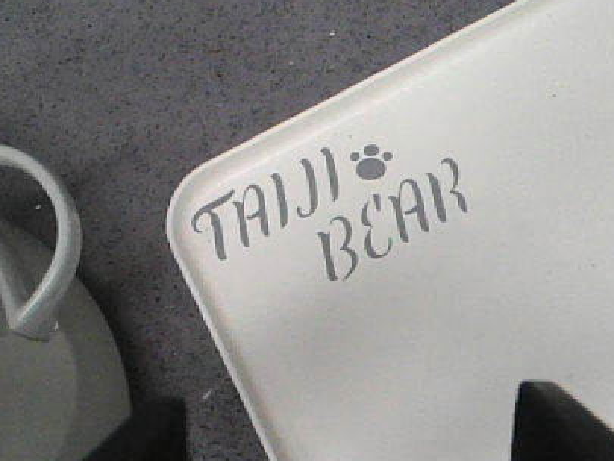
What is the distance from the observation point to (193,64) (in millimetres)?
423

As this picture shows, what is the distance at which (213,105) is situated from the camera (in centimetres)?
41.2

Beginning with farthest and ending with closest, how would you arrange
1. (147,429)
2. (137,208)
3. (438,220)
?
(137,208), (438,220), (147,429)

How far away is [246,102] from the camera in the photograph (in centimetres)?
40.9

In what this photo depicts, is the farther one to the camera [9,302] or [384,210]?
[384,210]

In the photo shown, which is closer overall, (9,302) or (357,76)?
(9,302)

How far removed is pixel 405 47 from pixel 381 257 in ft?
0.393

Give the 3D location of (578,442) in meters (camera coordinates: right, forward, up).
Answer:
(0.035, 0.093, -0.027)

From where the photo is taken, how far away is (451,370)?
13.52 inches

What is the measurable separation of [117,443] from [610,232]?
308mm

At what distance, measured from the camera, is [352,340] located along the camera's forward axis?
355 mm

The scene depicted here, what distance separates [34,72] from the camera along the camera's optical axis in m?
0.437

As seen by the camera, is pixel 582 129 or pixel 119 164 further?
pixel 119 164

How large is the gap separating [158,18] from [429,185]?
187 millimetres

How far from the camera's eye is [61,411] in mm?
271

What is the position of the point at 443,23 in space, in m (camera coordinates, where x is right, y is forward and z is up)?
(0.074, 0.407, 0.113)

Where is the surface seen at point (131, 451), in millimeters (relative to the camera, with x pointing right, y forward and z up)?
(-22, 95, -28)

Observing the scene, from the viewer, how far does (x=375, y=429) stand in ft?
1.113

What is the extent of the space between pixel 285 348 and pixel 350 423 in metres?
0.047

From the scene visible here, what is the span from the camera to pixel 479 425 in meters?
0.334

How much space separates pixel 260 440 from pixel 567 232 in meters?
0.177

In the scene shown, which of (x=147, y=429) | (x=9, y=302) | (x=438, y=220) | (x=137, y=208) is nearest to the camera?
(x=147, y=429)

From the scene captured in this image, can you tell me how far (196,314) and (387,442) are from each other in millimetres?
113
